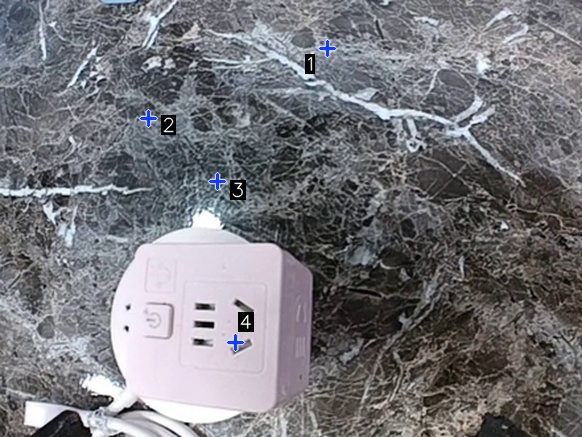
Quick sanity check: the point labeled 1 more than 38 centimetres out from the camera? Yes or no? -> no
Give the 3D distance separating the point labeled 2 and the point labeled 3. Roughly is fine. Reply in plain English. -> The direct distance between the point labeled 2 and the point labeled 3 works out to 7 centimetres.
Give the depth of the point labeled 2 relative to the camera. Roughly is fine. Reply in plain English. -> From where the picture was taken, the point labeled 2 is about 29 centimetres away.
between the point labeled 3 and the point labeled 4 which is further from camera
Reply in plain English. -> Of the point labeled 3 and the point labeled 4, the more remote from the camera is the point labeled 3.
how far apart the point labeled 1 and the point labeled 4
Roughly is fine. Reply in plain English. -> The actual distance between the point labeled 1 and the point labeled 4 is close to 20 centimetres.
